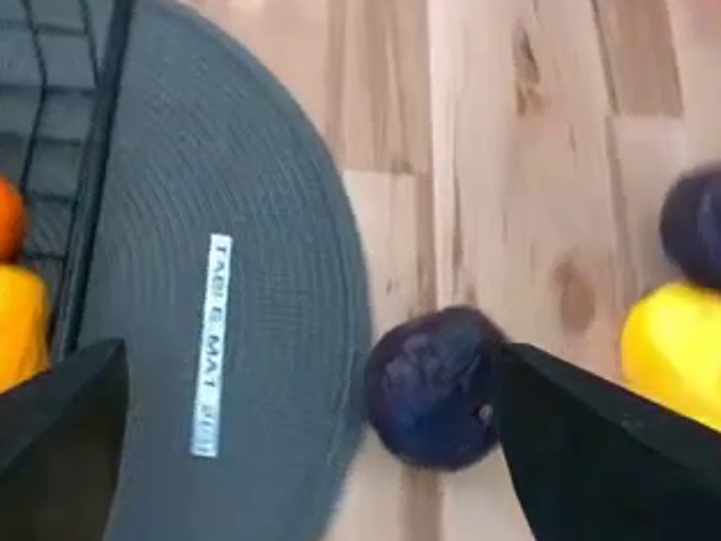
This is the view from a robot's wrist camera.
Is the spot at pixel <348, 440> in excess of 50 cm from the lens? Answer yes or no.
No
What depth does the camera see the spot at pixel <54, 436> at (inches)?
Somewhere near 2.9 in.
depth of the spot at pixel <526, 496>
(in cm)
10.2 cm.
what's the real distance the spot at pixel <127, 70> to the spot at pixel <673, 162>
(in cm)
Roughly 27.5 cm in a straight line.
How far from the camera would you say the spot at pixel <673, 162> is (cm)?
Around 39.3 cm.
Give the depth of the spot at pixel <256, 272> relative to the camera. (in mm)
Depth: 333 mm.
